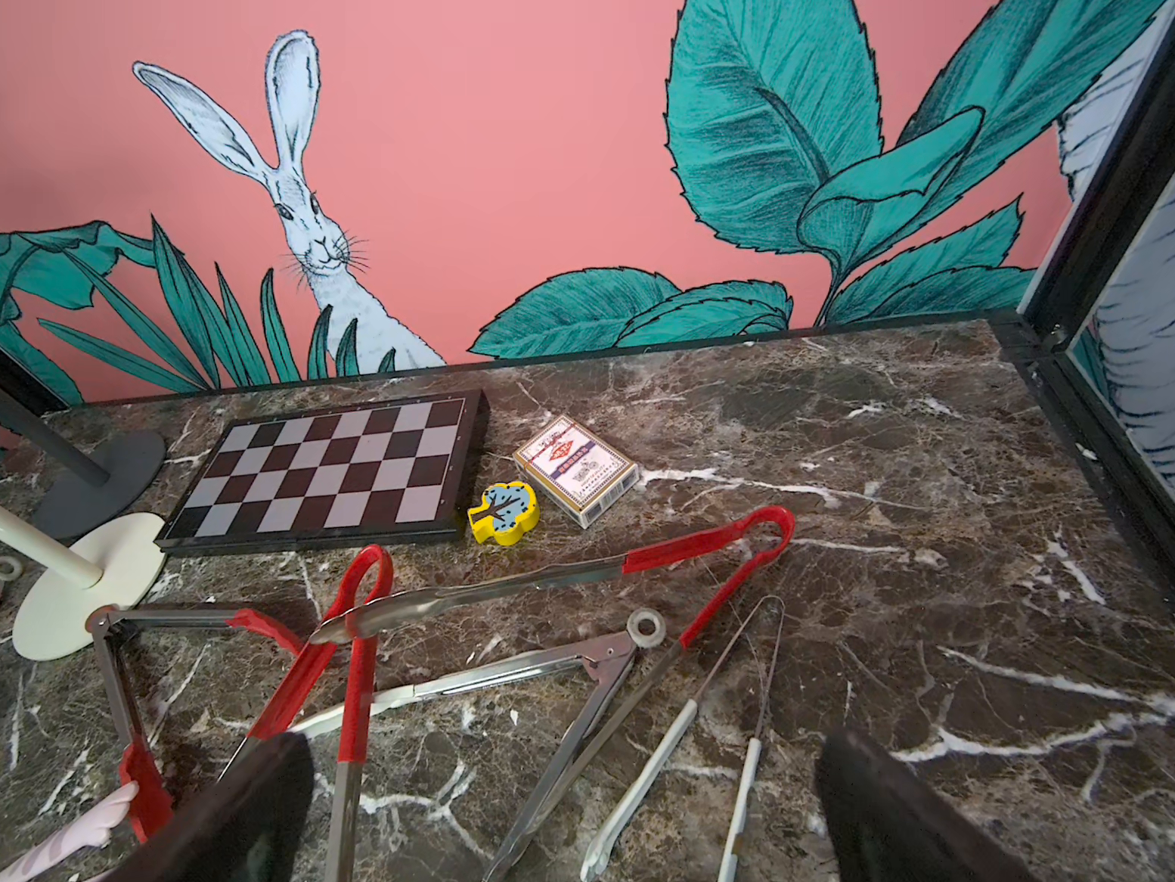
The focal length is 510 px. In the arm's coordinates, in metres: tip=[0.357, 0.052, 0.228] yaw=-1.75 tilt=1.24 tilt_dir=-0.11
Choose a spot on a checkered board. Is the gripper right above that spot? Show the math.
Checkered board: pixel (348, 476)
Going straight down, the gripper lands: below the picture
Error right in the picture ≈ -0.222 m
Error up in the picture ≈ 0.271 m
Picture right, in the arm's axes = (cos(yaw), sin(yaw)) = (cos(-1.75), sin(-1.75)) = (-0.178, -0.984)
Picture up, in the arm's axes = (-sin(yaw), cos(yaw)) = (0.984, -0.178)
Move = error right × picture right + error up × picture up = -0.222 × (-0.178, -0.984) + 0.271 × (0.984, -0.178) = (0.306, 0.170) m
Goal = tip + move = (0.357, 0.052) + (0.306, 0.170) = (0.663, 0.222) m
Length of the move = √(0.306² + 0.170²) = 0.350 m
Lined up (within 0.02 m)? 0.350 ≥ 0.02, so no
